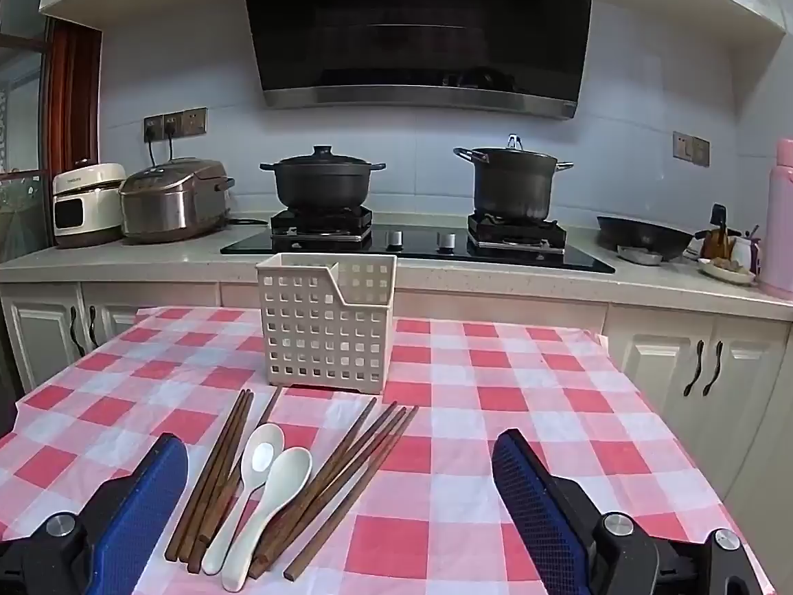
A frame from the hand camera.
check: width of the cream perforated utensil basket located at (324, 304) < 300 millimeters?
yep
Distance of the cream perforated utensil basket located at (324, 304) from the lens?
456 millimeters
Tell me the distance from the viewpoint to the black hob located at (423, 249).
828 millimeters
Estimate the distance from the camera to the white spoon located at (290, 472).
336 millimeters
